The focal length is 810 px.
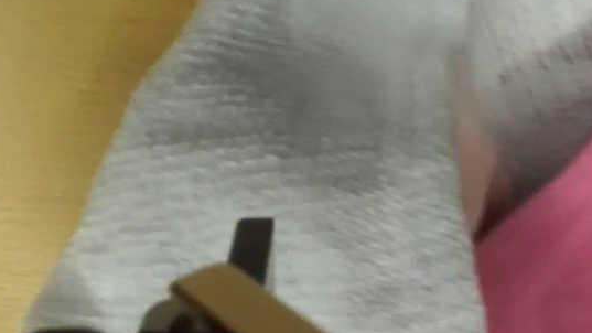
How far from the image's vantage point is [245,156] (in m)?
0.233

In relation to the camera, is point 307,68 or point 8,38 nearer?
point 307,68

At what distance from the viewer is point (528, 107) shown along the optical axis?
0.923 ft

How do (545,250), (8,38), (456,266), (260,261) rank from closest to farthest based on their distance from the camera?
(260,261) < (456,266) < (545,250) < (8,38)

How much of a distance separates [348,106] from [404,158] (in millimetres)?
23

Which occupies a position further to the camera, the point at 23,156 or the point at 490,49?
the point at 23,156

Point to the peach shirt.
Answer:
(470, 146)

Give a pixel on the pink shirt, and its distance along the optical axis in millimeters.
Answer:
(585, 290), 260 millimeters

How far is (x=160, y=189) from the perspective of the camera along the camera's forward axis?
0.234 meters

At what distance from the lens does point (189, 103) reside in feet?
0.782

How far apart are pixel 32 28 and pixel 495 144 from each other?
0.192 m

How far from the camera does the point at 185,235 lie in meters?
0.232

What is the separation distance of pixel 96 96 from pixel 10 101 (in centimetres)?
4.0

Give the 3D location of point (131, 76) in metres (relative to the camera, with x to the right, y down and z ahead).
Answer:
(-0.066, -0.037, 0.328)

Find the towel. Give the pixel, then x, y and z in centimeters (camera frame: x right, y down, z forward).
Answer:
[321, 125], at (0.8, -1.2, 23.6)

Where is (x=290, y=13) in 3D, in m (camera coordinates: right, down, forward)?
(-0.002, -0.046, 0.244)

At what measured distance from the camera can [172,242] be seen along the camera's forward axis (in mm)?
232

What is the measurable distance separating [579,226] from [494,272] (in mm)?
32

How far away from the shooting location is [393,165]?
0.232m

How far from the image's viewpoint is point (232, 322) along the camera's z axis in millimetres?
113
